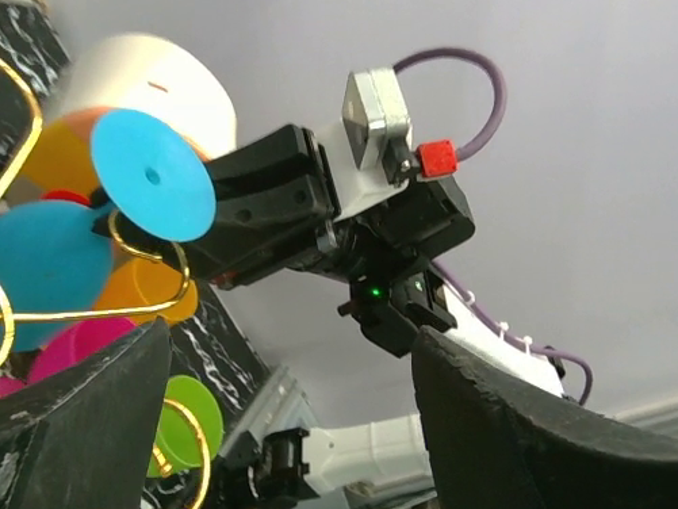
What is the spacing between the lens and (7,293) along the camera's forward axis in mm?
270

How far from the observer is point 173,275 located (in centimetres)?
55.1

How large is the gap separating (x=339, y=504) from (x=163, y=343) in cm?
88.4

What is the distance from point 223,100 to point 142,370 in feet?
1.85

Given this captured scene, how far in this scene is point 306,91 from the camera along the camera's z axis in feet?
2.56

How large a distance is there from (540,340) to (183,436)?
0.56m

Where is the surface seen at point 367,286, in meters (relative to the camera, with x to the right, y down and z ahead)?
(0.021, 0.024, 0.403)

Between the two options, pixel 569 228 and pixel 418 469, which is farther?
pixel 569 228

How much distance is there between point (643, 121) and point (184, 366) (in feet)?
2.21

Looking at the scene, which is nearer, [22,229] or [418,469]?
[22,229]

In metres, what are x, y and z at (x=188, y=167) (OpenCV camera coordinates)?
(-0.081, -0.047, 0.279)

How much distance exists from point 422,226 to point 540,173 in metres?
0.44

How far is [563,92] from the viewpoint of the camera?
69.1 centimetres

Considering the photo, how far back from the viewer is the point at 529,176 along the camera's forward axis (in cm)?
73.8

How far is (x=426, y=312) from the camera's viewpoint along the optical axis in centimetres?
41.1

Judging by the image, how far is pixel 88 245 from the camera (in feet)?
0.92

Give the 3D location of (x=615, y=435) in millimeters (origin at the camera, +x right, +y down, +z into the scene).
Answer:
(37, 24, 73)

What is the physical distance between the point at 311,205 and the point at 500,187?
1.735 feet

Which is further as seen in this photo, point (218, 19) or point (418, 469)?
point (218, 19)

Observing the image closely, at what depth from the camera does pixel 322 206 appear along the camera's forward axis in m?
0.29

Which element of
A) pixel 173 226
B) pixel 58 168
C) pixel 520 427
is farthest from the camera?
pixel 58 168

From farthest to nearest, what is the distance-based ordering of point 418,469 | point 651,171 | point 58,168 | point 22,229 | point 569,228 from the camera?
1. point 569,228
2. point 651,171
3. point 418,469
4. point 58,168
5. point 22,229

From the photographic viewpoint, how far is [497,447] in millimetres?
81
